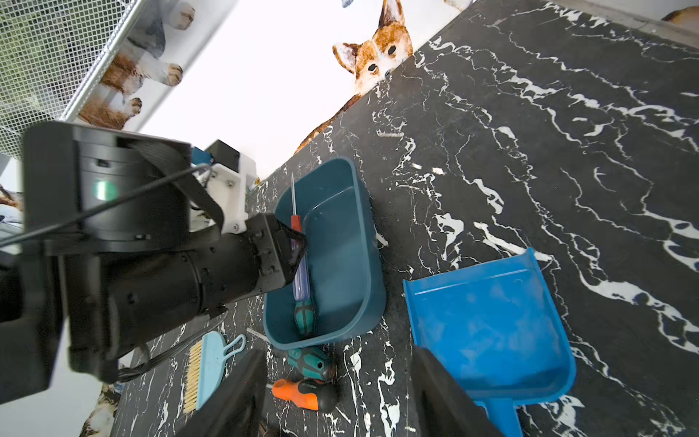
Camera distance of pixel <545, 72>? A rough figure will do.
About 30 cm.
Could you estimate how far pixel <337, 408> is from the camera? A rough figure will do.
Around 29 cm.
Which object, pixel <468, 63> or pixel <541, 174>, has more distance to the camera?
Pixel <468, 63>, by depth.
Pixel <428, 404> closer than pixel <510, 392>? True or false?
true
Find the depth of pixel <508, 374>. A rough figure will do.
21 cm.
